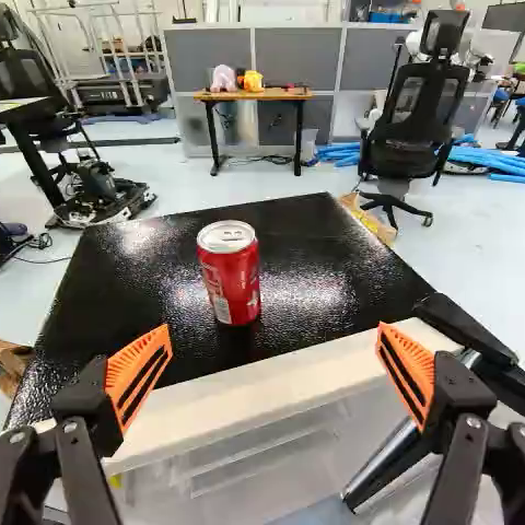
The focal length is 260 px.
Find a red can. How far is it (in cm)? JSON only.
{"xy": [229, 271], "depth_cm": 24.2}
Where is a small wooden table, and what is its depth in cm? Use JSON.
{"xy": [254, 94], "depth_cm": 221.6}
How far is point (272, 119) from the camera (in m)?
2.704
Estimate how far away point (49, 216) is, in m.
2.063
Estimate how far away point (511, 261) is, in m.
1.676
